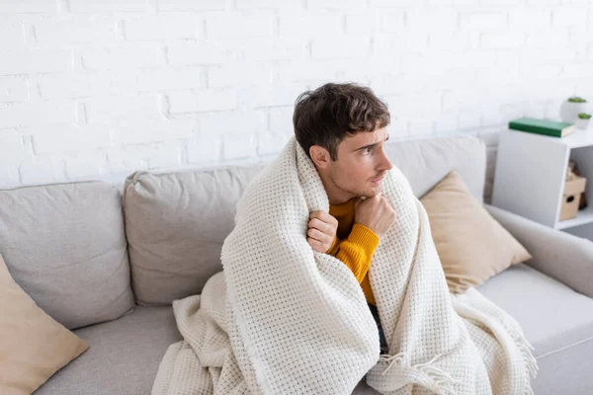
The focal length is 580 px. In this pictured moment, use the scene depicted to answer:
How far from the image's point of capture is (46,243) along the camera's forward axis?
163 cm

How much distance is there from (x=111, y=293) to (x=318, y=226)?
71 centimetres

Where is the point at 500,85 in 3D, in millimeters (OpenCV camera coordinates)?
(917, -504, 2625)

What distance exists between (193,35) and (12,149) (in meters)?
0.67

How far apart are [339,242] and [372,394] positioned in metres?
0.39

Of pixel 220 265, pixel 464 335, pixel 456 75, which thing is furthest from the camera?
pixel 456 75

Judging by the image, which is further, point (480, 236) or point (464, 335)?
point (480, 236)

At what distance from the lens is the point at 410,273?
1552 mm

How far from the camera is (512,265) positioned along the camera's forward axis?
2.13m

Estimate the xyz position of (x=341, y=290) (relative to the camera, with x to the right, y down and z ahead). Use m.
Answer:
(0.11, 0.22, 1.41)

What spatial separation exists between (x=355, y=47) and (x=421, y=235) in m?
0.94

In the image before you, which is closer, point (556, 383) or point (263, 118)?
point (556, 383)

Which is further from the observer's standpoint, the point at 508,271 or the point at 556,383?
the point at 508,271

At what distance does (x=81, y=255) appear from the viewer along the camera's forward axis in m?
1.67

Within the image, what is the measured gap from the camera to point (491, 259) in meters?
1.99

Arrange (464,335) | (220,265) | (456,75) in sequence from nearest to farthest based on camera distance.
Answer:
(464,335), (220,265), (456,75)

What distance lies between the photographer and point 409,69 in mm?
2383

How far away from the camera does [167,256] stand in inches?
70.6

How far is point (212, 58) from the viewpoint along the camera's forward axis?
1996 millimetres

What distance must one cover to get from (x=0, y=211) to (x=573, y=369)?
1733mm

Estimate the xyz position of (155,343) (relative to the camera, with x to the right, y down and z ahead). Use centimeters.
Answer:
(-39, 41, 163)

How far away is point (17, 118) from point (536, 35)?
2164 millimetres

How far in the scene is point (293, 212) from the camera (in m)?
1.42
